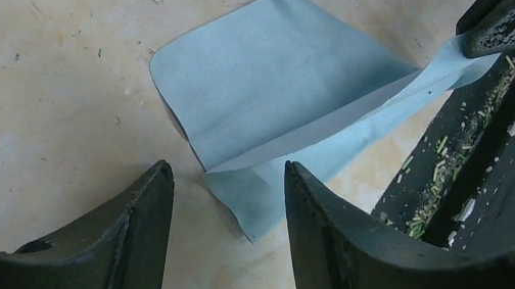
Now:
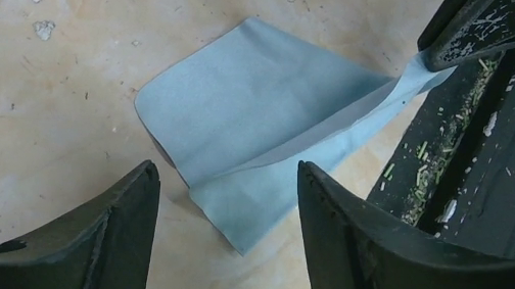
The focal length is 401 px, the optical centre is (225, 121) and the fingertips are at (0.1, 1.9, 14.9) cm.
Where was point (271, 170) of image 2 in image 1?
[290, 154]
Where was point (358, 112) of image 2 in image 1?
[384, 99]
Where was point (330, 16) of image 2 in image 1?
out of view
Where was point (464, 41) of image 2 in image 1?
[510, 27]
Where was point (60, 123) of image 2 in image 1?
[69, 80]
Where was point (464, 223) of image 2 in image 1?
[481, 223]
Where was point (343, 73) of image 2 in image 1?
[372, 55]
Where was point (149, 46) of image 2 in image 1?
[171, 5]
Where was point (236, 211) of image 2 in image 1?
[250, 196]
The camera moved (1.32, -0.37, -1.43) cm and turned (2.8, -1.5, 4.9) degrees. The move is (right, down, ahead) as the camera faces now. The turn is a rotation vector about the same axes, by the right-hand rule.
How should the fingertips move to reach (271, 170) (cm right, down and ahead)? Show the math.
Match in image 1: (290, 154)
Lens distortion: small
With the camera's turn undone = (290, 154) rotated by (-2.8, 1.5, -4.9) degrees = (305, 168)
Shift in x = 305 − 271 = 34 px
Pixels from centre = 305 − 225 = 80 px
Depth = (focal length × move right − pixels from centre × move ahead) / shift = (401 × 1.32 − 80 × (-1.43)) / 34 = (529.32 − (-114.4)) / 34 = 643.72 / 34 = 18.9 cm
Right of the camera = (x − centre x) × depth / focal length = (271 − 225) × 18.9 / 401 = 2.2 cm
Down from the camera = (y − centre y) × depth / focal length = (170 − 121) × 18.9 / 401 = 2.3 cm
From the fingertips = (right, down, depth) − fingertips = (2.2, 2.3, 18.9) − (0.1, 1.9, 14.9) = (2.1, 0.4, 4.0) cm
Is that point where the fingertips would close? no
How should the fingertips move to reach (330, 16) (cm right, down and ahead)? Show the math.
Match in image 1: out of view, so can't triangulate
Depth ≈ 21.7 cm
Right of the camera = (x − centre x) × depth / focal length = (330 − 225) × 21.7 / 401 = 5.7 cm
Down from the camera = (y − centre y) × depth / focal length = (16 − 121) × 21.7 / 401 = -5.7 cm
From the fingertips = (right, down, depth) − fingertips = (5.7, -5.7, 21.7) − (0.1, 1.9, 14.9) = (5.6, -7.6, 6.8) cm
Is that point where the fingertips would close? no
